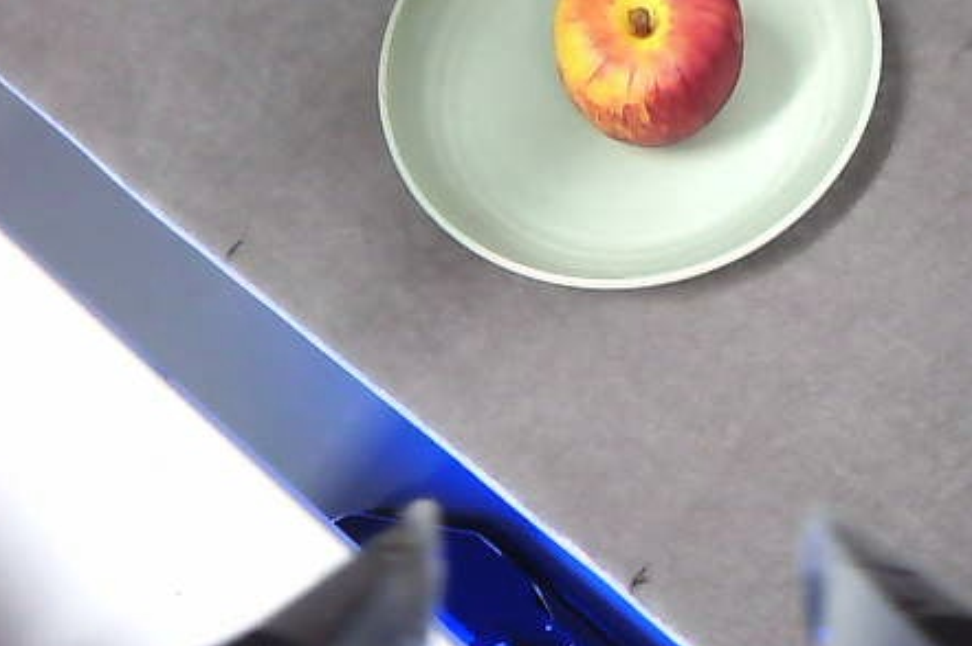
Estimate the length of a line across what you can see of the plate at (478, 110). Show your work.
True size ~ 20.0 cm
Opposite edges: (379, 67), (880, 67)
Size in the image = 880 - 379 = 501 px
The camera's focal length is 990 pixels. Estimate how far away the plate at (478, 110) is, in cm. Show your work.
Depth = focal length * true size / size in the image = 990 * 20.0 / 501 = 39.5 cm
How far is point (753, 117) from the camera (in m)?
0.405
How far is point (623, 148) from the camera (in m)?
0.408
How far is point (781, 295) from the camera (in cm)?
38.1
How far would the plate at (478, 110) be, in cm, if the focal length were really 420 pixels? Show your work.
Depth = focal length * true size / size in the image = 420 * 20.0 / 501 = 16.8 cm
